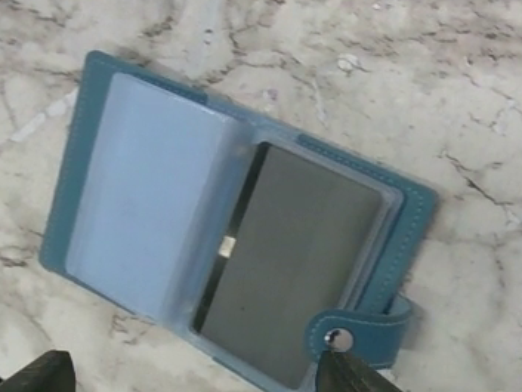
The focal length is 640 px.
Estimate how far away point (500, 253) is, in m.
0.223
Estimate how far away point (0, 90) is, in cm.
32.0
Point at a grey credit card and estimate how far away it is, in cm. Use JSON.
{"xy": [306, 216], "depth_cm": 24.3}
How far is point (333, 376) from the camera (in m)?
0.132
